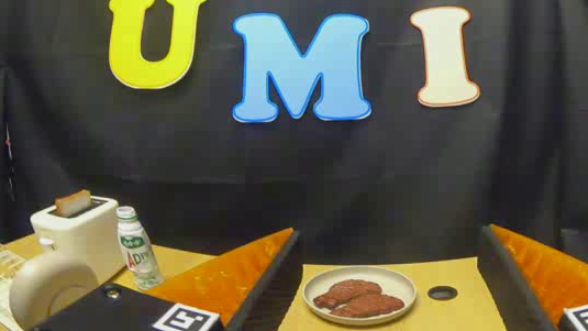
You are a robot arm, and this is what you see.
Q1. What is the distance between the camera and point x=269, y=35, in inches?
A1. 32.2 in

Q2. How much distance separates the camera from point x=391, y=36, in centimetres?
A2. 79.9 cm

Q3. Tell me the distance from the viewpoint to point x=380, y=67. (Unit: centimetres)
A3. 81.8 cm

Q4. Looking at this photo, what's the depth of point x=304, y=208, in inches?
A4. 35.7 in

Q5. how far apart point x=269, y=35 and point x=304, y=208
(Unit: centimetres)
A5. 49.0 cm

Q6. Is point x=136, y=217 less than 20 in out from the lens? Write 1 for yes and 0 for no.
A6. 0

